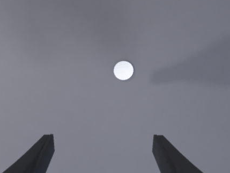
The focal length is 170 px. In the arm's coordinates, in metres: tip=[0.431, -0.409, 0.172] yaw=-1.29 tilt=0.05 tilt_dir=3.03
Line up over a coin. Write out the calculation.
Coin: pixel (123, 70)
Spot straight below the gripper: (105, 90)
Offset right in the picture ≈ 0.020 m
Offset up in the picture ≈ 0.025 m
Picture right, in the arm's axes = (cos(yaw), sin(yaw)) = (cos(-1.29), sin(-1.29)) = (0.277, -0.961)
Picture up, in the arm's axes = (-sin(yaw), cos(yaw)) = (0.961, 0.277)
Move = offset right × picture right + offset up × picture up = 0.020 × (0.277, -0.961) + 0.025 × (0.961, 0.277) = (0.030, -0.012) m
Target = tip + move = (0.431, -0.409) + (0.030, -0.012) = (0.461, -0.421) m
Length of the move = √(0.030² + (-0.012)²) = 0.032 m
Lined up already (within 0.02 m)? 0.032 ≥ 0.02, so no
